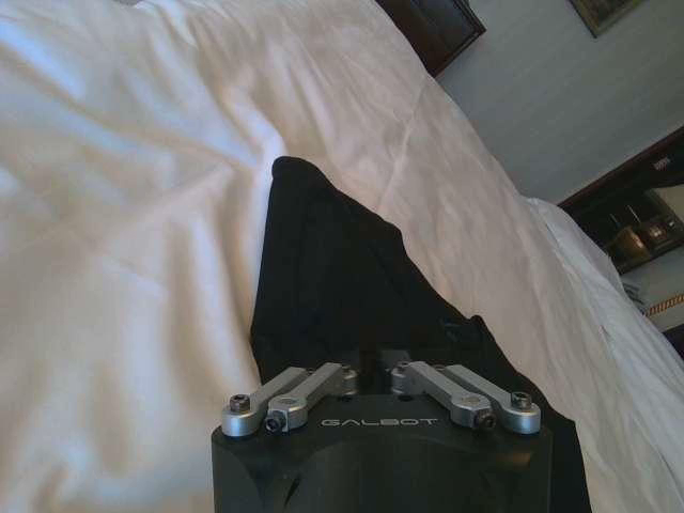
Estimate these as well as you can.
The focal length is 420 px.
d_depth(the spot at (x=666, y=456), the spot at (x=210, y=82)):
47.0 centimetres
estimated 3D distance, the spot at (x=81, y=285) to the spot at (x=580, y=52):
366.5 centimetres
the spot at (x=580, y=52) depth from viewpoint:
299.1 centimetres
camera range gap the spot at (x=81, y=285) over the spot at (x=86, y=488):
4.0 centimetres
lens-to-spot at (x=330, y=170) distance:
42.8 centimetres
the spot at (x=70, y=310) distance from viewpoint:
17.3 centimetres
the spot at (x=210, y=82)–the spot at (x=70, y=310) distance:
22.7 centimetres
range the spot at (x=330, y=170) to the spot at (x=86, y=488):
34.1 centimetres
